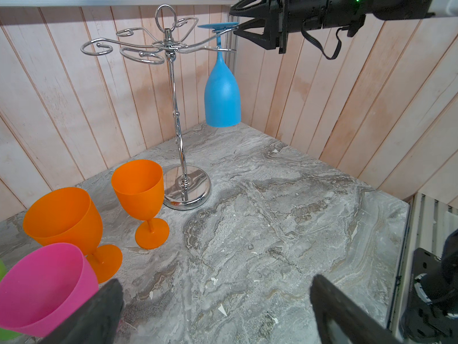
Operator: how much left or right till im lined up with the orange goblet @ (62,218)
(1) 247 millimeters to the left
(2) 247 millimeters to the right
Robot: 1
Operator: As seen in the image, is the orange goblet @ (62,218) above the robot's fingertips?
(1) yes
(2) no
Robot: 1
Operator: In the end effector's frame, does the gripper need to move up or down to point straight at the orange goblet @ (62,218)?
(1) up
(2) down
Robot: 2
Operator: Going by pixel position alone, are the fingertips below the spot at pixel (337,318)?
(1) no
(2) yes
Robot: 1
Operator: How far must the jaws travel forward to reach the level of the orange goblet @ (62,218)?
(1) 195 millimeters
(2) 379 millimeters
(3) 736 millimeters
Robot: 1
